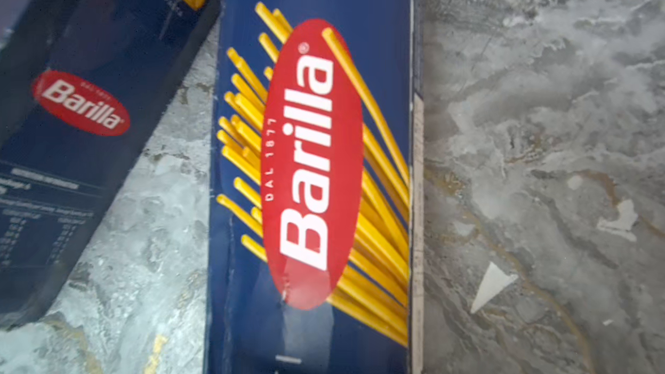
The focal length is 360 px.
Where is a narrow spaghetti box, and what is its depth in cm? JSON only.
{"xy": [315, 300], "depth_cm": 9.8}
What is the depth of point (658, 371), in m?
0.12
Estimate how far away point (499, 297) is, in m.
0.13
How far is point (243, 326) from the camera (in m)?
0.10
